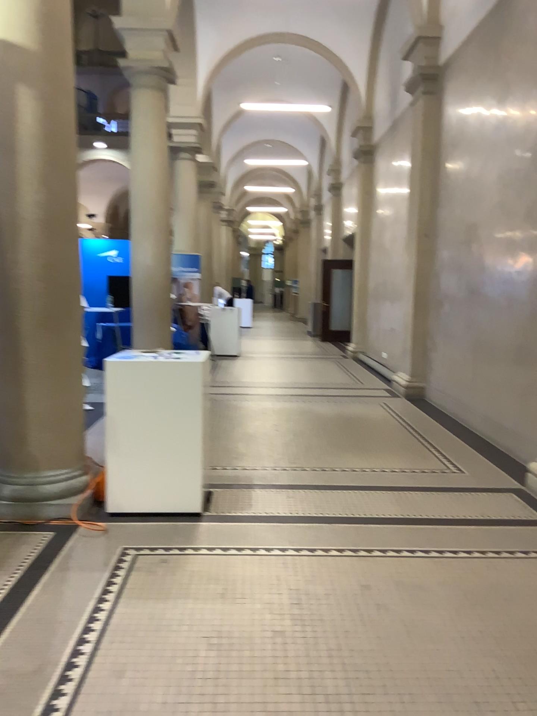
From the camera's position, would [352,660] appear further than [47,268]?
No

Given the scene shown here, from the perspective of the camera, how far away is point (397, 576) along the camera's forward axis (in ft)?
9.88

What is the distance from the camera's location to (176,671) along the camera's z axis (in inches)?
88.5

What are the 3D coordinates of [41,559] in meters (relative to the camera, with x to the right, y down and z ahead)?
(-1.18, 1.10, 3.11)

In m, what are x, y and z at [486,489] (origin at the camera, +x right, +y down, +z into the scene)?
(1.59, 1.01, 4.31)

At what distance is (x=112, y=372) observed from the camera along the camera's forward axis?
367 centimetres

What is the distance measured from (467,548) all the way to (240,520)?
1344 millimetres

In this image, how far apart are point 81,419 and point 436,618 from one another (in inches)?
97.7

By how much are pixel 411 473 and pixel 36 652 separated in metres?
3.10

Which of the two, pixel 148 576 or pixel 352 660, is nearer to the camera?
pixel 352 660

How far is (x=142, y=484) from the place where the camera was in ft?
12.2

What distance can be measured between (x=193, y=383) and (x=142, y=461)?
0.59 metres

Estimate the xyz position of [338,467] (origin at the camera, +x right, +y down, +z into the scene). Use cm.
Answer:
(57, 94, 475)

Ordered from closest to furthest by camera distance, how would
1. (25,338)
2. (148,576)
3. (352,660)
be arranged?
(352,660) < (148,576) < (25,338)

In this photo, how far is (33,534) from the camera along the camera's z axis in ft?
11.2

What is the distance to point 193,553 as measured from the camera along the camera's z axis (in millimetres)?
3223

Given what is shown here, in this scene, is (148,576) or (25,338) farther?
(25,338)

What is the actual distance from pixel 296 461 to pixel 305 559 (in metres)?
1.68

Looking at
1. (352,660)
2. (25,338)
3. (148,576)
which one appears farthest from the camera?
(25,338)

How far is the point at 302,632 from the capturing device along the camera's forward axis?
2.51 meters

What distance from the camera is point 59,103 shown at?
3.57 metres

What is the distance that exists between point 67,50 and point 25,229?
3.69 ft

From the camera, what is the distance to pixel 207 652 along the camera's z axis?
7.77 feet
